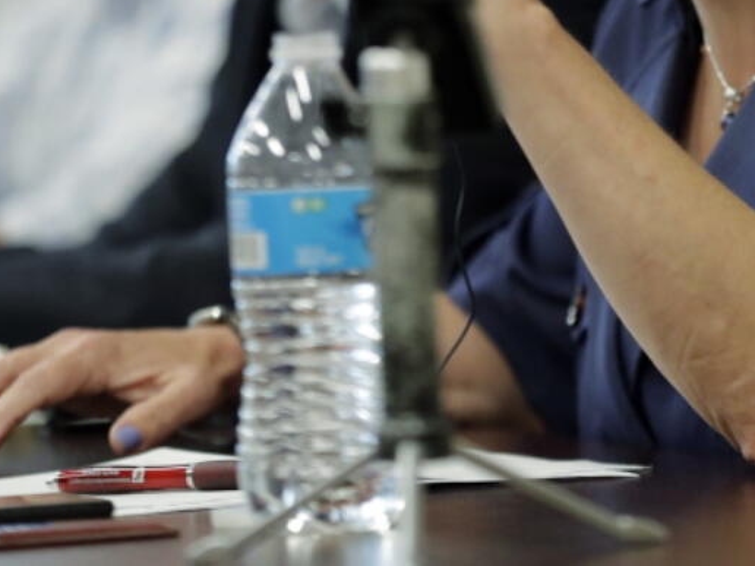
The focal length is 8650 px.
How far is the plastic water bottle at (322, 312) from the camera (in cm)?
387.3
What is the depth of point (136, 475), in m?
3.926
